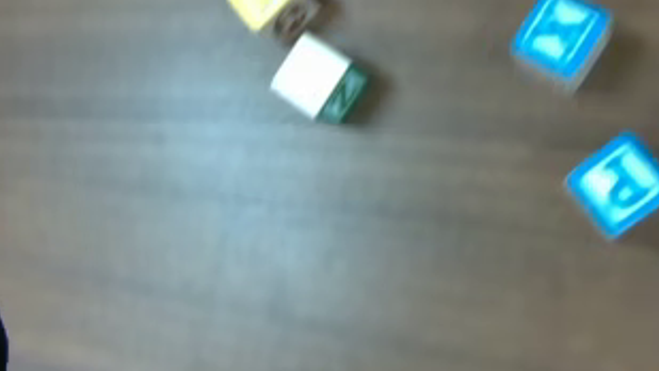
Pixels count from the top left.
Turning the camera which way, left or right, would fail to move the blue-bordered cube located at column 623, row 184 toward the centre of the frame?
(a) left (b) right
(a) left
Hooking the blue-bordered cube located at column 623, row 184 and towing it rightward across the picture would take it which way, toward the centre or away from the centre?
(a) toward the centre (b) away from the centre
(b) away from the centre
